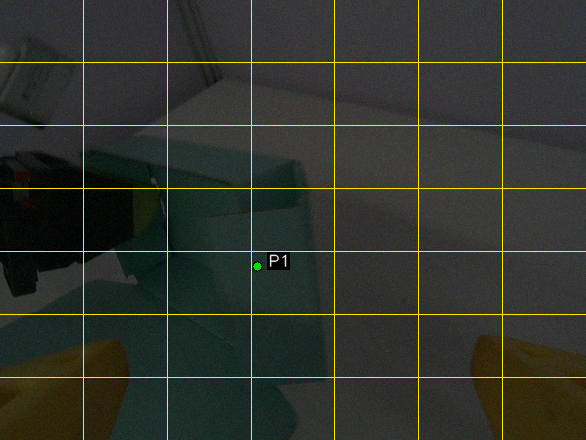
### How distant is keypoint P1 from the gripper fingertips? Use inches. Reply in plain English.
approx 2.0 inches

